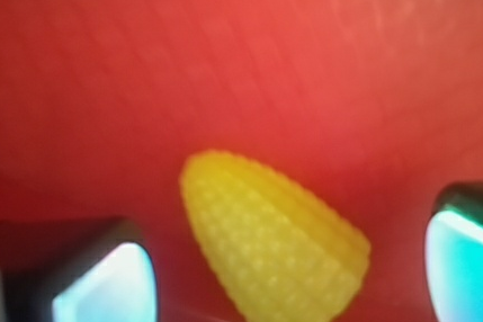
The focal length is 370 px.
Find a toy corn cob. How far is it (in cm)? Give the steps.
Position in the image: (289, 261)
Endpoints: (190, 159), (338, 314)
Span in pixels = sqrt((338 - 190)^2 + (314 - 159)^2) = 214 px
Actual span: about 4.3 cm
Depth = focal length * actual span / span in pixels = 370 * 4.3 / 214 = 7.4 cm
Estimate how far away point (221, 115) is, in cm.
8.9
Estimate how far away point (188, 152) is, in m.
0.09
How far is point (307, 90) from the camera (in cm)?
9.0
